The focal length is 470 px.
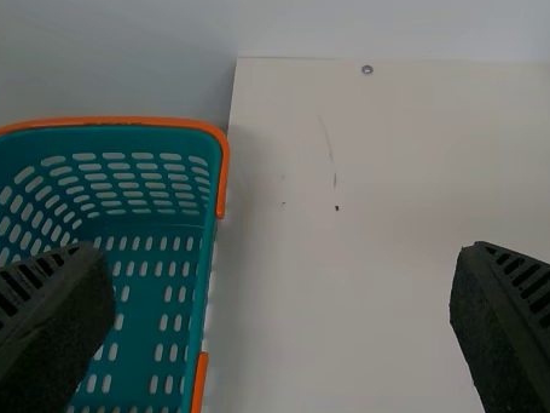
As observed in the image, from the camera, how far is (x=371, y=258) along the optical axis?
48.2 cm

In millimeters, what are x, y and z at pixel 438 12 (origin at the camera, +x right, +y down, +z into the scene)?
(195, -231, 550)

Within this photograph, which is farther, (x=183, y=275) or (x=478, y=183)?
(x=183, y=275)

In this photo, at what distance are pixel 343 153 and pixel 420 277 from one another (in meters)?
0.171

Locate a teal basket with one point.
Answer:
[201,294]

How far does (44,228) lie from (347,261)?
381mm

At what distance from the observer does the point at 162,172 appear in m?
0.599

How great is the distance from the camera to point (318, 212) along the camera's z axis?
51.4 cm

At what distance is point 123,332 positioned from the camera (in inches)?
24.31

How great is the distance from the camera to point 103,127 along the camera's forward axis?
0.547 meters

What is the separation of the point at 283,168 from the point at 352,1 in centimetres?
21.3

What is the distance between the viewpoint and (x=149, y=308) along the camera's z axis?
0.633 meters

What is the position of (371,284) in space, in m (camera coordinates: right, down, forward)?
(0.098, 0.078, 0.469)

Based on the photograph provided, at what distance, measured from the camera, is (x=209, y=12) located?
582 millimetres

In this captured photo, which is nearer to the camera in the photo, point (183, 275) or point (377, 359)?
point (377, 359)

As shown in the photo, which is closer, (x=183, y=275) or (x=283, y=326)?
(x=283, y=326)

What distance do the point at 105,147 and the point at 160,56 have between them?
160 millimetres

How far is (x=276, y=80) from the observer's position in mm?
613
